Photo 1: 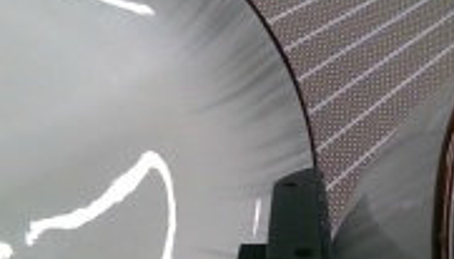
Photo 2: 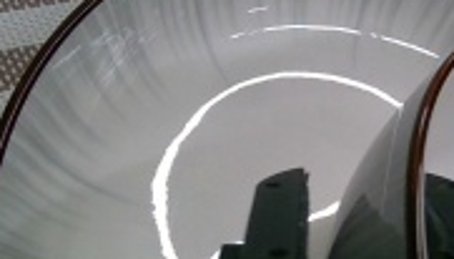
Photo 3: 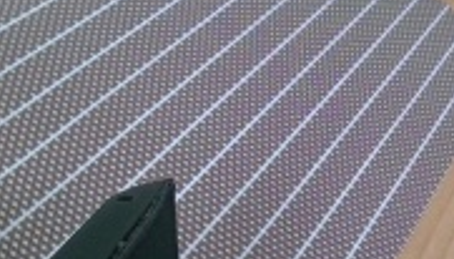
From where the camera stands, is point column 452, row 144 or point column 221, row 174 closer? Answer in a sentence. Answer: It's point column 221, row 174.
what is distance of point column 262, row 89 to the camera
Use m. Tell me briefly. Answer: About 0.192 m from the camera.
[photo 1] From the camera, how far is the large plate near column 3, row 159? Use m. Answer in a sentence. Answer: I'd say 0.158 m.
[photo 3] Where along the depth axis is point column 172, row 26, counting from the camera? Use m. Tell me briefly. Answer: Roughly 0.199 m.
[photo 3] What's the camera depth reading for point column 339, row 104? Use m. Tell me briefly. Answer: 0.196 m, roughly.
